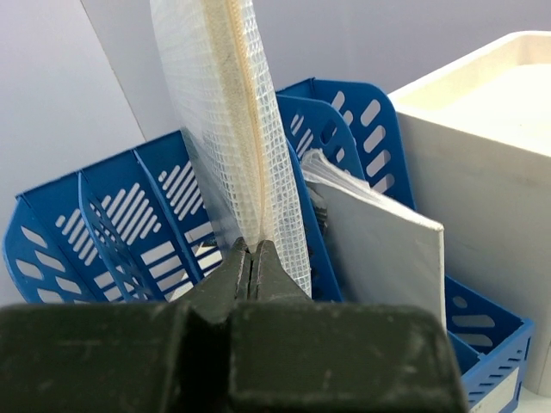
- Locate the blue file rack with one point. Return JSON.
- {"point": [129, 206]}
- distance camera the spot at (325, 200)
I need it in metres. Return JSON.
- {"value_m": 0.272}
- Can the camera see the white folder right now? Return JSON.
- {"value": true}
